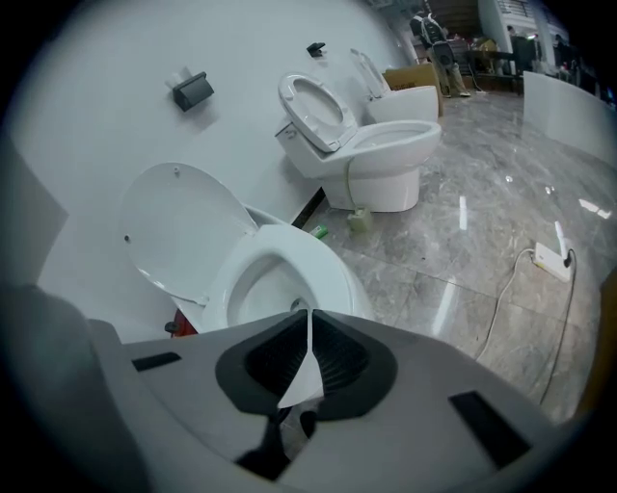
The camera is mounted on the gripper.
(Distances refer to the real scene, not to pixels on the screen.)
Between pixel column 225, row 273 and pixel column 229, row 156, the distance is six hundred fifty-three millimetres.
Of pixel column 199, row 248 and pixel column 321, row 137, the camera is farther from pixel column 321, row 137.
The segment joining pixel column 199, row 248 and pixel column 309, row 204 has a length of eight hundred fifty millimetres.
From the viewpoint of this photo, pixel column 311, row 265 is two hundred eighty-one millimetres away.
From the lens, pixel column 225, row 273 is about three hundred ninety-six millimetres away.
Pixel column 311, row 265 and pixel column 418, row 328 sit about four hundred seventy-five millimetres from each other.
